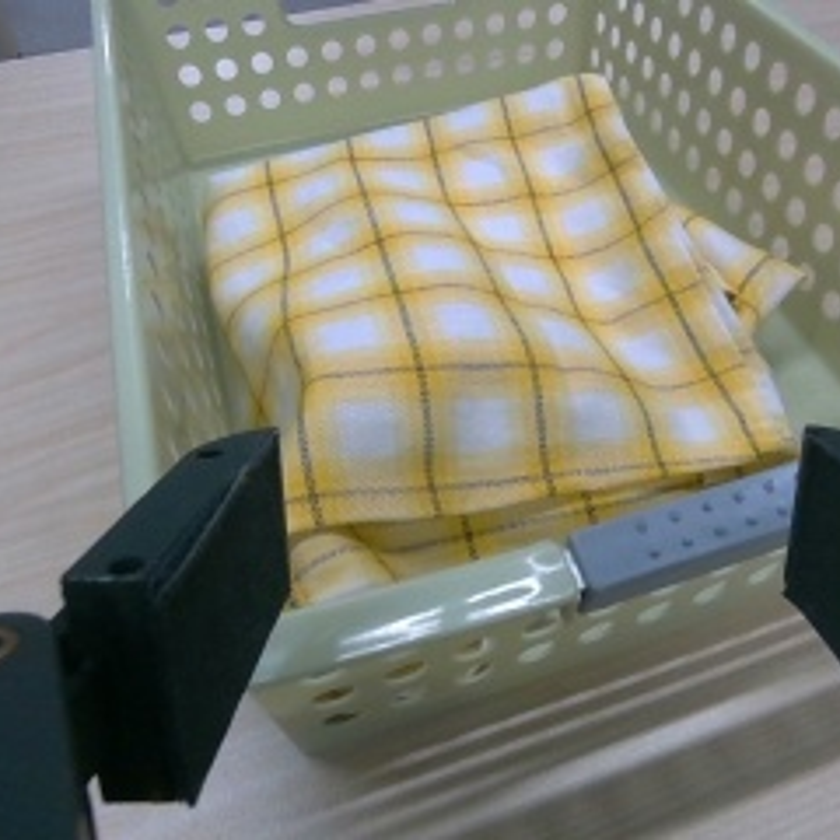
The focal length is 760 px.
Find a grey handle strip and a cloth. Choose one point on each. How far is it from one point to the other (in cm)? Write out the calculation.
Grey handle strip: pixel (677, 540), depth ≈ 12.2 cm
Cloth: pixel (488, 313), depth ≈ 20.2 cm
Difference in the image plane ≈ 5.6 cm
Depth difference = 20.2 − 12.2 = 8.0 cm
Total distance = √(difference in the image plane² + depth difference²) = √(5.6² + 8.0²) = 9.8 cm
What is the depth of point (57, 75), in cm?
39.2
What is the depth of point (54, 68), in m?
0.397
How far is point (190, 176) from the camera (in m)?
0.328
